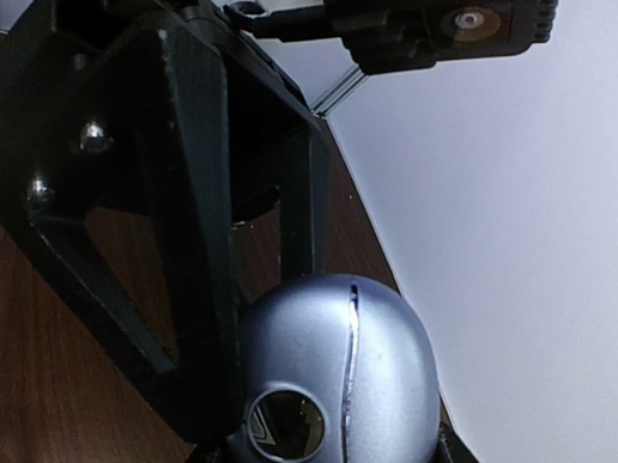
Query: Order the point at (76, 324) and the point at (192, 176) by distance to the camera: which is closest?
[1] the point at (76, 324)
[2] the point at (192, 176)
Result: [2]
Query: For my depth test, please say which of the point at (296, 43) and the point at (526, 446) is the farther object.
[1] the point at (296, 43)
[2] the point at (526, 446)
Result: [1]
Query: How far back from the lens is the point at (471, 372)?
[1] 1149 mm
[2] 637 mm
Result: [2]
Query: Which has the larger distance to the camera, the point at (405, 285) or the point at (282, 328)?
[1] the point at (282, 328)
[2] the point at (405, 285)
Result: [2]
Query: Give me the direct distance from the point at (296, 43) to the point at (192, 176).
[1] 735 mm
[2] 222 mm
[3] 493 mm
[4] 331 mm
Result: [1]
